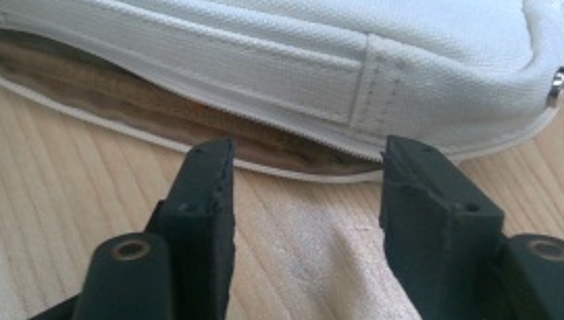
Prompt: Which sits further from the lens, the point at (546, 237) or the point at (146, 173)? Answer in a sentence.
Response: The point at (146, 173) is further away.

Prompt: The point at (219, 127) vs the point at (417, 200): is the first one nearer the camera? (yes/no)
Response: no

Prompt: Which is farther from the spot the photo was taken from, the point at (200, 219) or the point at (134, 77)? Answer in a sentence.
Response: The point at (134, 77) is further away.

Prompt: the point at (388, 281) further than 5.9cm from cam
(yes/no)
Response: yes

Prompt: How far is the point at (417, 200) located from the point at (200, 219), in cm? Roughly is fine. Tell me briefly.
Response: approx 4cm

